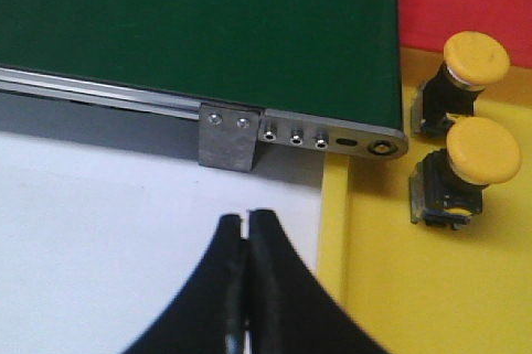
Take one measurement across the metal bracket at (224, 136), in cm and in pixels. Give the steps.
True span ≈ 3.3 cm
Edges: (199, 133), (256, 141)
Span in pixels = sqrt((256 - 199)^2 + (141 - 133)^2) = 58 px
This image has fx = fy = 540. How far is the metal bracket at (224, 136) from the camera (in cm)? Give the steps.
Depth = focal length * true span / span in pixels = 540 * 3.3 / 58 = 30.7 cm
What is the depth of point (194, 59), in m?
0.30
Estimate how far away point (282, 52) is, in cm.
31.0
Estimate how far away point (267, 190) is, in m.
0.34
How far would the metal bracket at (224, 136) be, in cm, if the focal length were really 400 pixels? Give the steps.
Depth = focal length * true span / span in pixels = 400 * 3.3 / 58 = 22.8 cm
